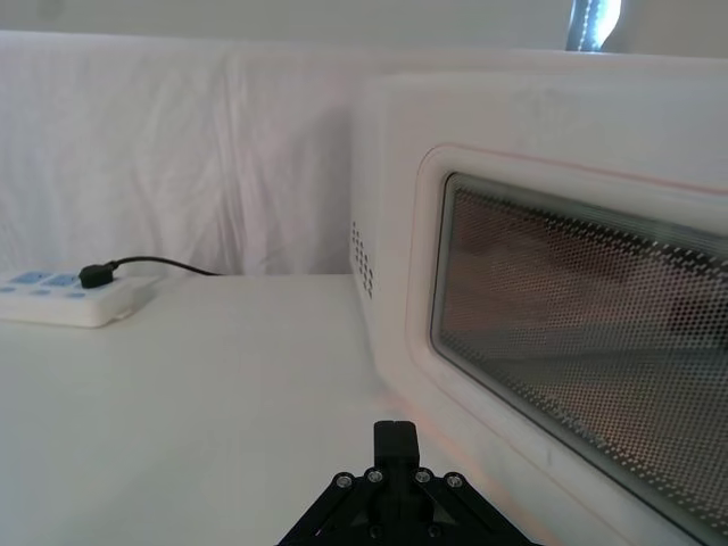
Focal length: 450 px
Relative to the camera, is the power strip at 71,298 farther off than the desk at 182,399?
yep
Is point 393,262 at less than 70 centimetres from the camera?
yep
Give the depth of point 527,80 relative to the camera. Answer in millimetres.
Roughly 216 millimetres from the viewpoint.
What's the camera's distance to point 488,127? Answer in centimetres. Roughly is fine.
24 centimetres.
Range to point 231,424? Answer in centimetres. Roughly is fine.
About 34 centimetres.
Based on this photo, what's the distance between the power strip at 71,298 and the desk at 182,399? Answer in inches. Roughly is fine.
Straight line: 8 inches.
